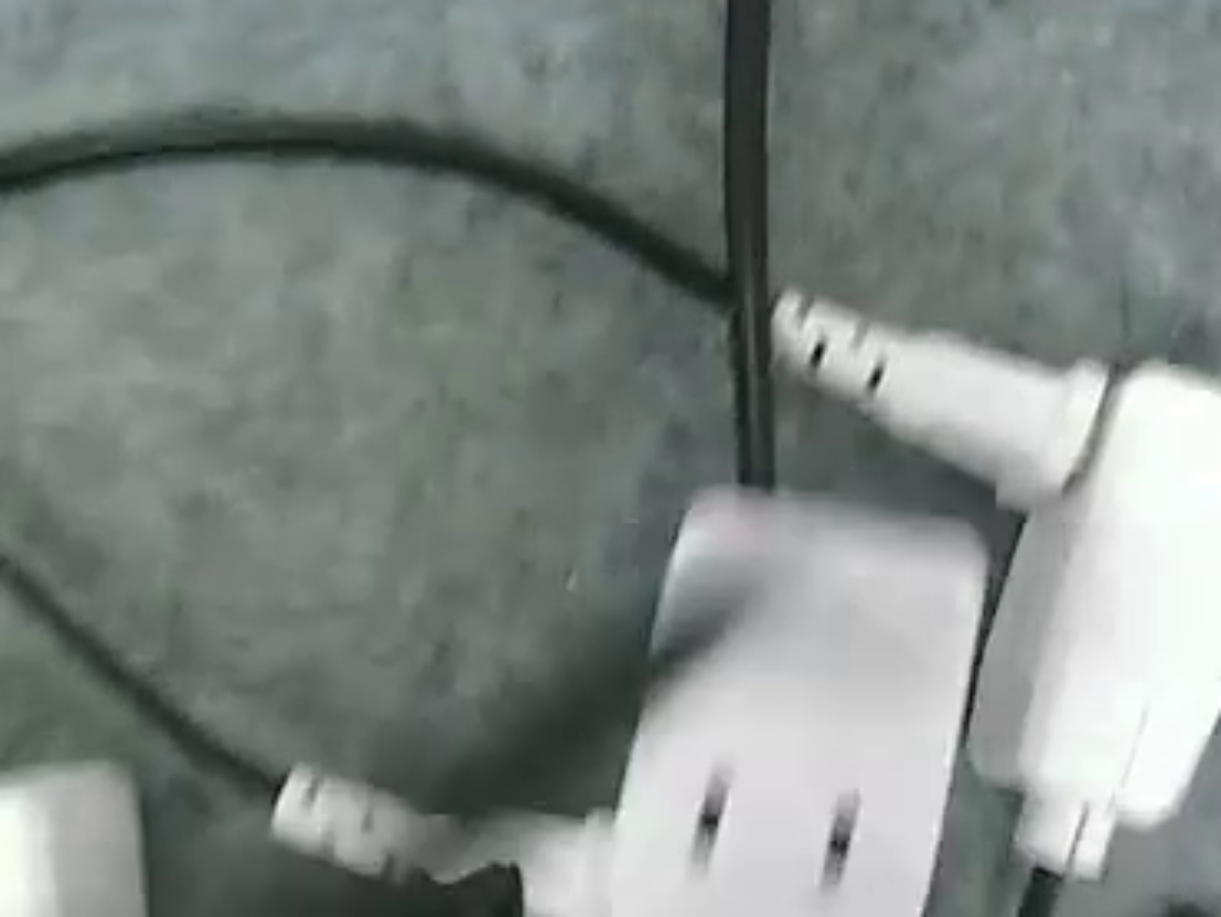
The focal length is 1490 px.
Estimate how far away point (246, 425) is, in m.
0.182
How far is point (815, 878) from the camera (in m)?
0.147
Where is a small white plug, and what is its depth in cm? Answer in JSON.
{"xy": [1010, 418], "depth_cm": 16.4}
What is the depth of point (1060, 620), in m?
0.161
